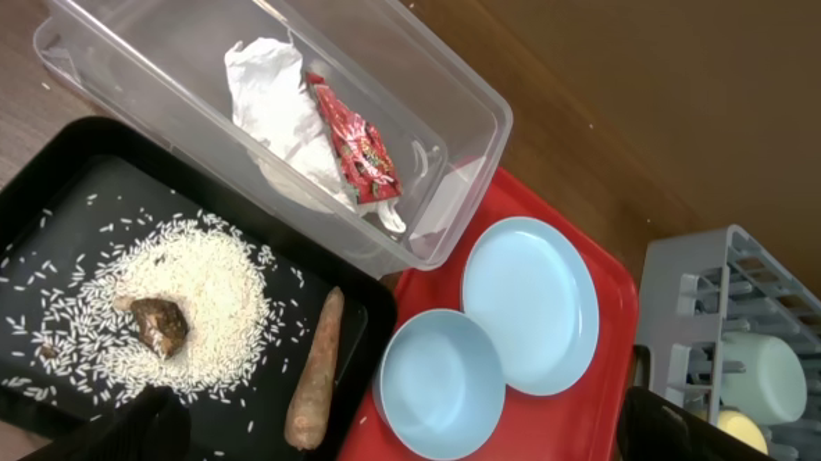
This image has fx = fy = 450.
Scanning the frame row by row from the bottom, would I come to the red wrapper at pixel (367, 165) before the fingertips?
No
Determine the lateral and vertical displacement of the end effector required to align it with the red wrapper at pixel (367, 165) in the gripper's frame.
Left 1.2 inches, then down 1.4 inches
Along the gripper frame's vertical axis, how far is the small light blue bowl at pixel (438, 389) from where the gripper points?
Down 8.7 inches
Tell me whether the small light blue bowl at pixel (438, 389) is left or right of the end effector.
Right
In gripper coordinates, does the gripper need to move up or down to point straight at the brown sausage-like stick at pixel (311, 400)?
Down
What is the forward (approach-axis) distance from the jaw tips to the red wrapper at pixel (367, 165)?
Roughly 12.6 inches
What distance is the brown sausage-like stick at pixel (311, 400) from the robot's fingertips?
Roughly 10.1 inches
